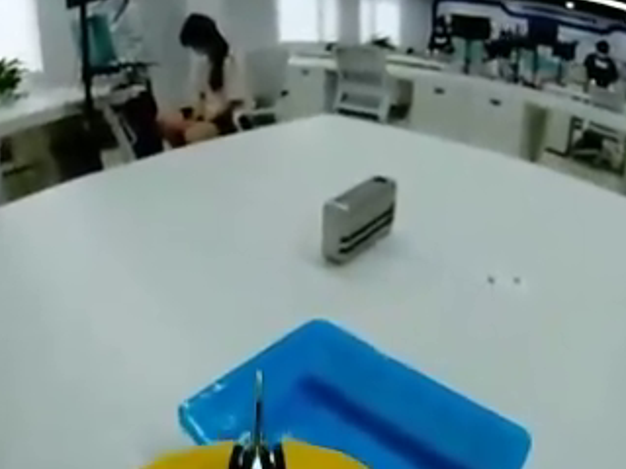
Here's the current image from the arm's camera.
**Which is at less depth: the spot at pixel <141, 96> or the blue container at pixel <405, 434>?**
Pretty sure it's the blue container at pixel <405, 434>.

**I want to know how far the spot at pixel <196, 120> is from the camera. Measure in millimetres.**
Approximately 2173 millimetres.

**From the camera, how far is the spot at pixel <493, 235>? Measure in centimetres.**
Maybe 52.6 centimetres.

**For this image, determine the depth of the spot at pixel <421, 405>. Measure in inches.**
Maybe 9.3 inches.

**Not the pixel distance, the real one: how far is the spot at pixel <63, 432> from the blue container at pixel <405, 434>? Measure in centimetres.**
23.5 centimetres

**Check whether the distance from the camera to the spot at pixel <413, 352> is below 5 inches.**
No

